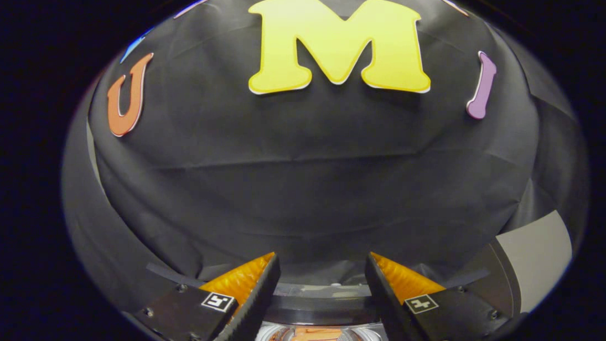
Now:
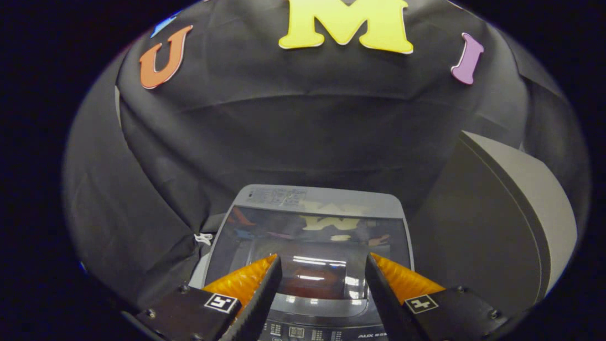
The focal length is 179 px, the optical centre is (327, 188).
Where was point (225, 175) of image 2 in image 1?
[214, 237]
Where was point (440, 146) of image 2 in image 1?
[447, 194]
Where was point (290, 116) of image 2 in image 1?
[276, 184]
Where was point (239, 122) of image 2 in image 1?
[218, 188]
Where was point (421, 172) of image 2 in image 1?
[426, 222]
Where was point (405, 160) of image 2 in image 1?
[410, 214]
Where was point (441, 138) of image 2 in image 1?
[449, 186]
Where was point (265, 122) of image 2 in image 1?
[247, 190]
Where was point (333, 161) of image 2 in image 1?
[330, 225]
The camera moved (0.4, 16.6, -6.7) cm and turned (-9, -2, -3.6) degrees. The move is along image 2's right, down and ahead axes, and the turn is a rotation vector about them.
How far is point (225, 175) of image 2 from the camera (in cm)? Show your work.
In image 1: (214, 237)
Lens distortion: too large to triangulate
Depth ~ 68.5 cm
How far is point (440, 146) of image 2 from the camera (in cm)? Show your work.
In image 1: (447, 194)
Lens distortion: too large to triangulate
Depth ~ 60.8 cm
